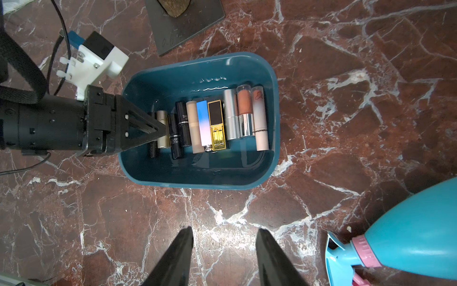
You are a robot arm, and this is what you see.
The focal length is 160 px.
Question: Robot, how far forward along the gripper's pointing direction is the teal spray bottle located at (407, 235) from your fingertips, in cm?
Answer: 5.0 cm.

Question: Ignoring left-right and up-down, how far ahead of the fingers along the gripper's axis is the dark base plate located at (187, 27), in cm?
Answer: 29.9 cm in the pointing direction.

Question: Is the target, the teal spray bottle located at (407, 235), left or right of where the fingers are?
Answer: Going by the photo, right.

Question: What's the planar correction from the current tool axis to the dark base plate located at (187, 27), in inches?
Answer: Go 2.7 in to the left and 5.3 in up.

